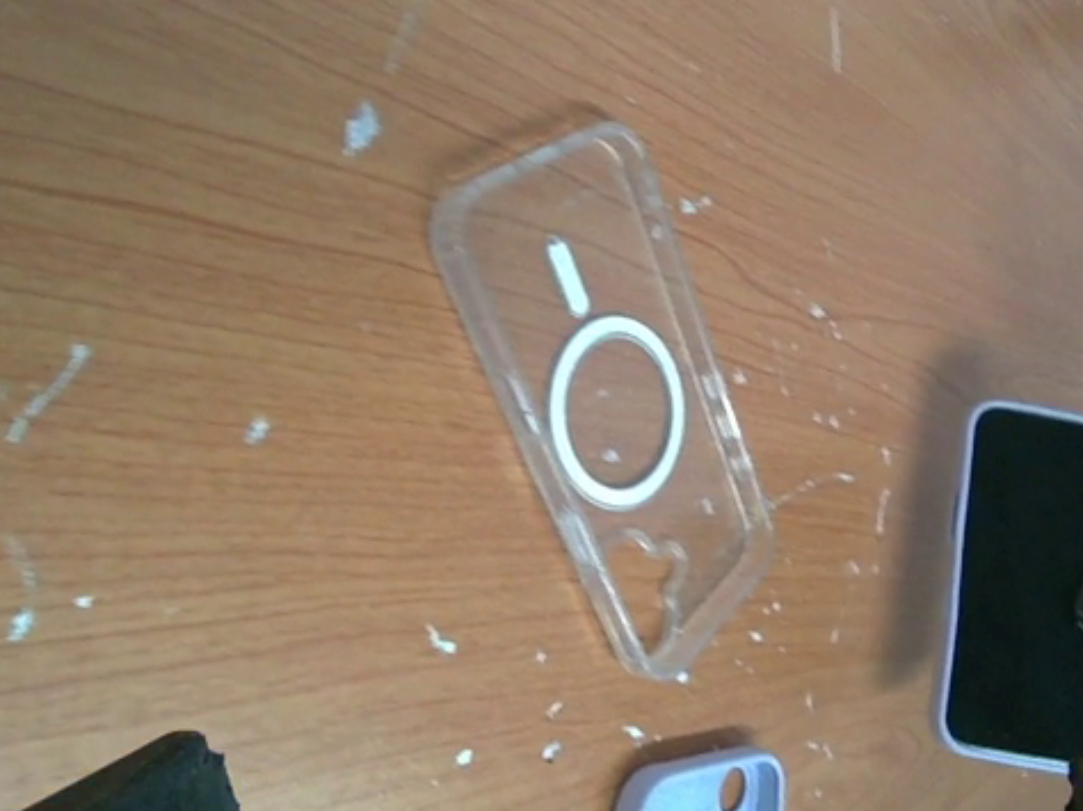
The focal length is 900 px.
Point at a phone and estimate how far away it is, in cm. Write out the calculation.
Location: (1027, 686)
Opposite edges: (1020, 763), (1053, 411)
Size in pixels = √((1053 - 1020)² + (763 - 411)²) = 354 px
Physical size ≈ 15.0 cm
Distance = focal length · physical size / size in pixels = 900 · 15.0 / 354 = 38.1 cm
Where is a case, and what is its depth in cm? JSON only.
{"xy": [556, 250], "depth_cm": 24.1}
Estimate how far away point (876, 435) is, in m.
0.38
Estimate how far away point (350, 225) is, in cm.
19.7
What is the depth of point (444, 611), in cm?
21.9
